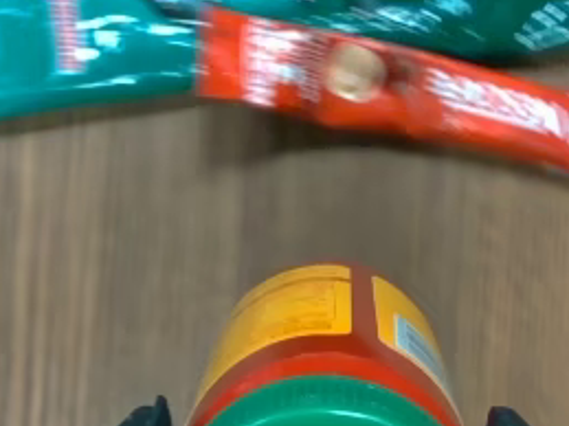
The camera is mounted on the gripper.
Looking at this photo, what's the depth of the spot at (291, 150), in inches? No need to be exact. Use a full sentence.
The z-distance from the camera to the spot at (291, 150) is 10 in.

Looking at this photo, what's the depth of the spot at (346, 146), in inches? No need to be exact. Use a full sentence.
The z-distance from the camera to the spot at (346, 146) is 10 in.

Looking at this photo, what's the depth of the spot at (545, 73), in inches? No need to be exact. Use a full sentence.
The z-distance from the camera to the spot at (545, 73) is 10 in.

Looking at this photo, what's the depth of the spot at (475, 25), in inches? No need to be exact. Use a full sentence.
The z-distance from the camera to the spot at (475, 25) is 9 in.

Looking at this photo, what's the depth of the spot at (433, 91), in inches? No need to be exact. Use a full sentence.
The z-distance from the camera to the spot at (433, 91) is 9 in.

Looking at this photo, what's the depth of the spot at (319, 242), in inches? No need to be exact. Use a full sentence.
The z-distance from the camera to the spot at (319, 242) is 10 in.

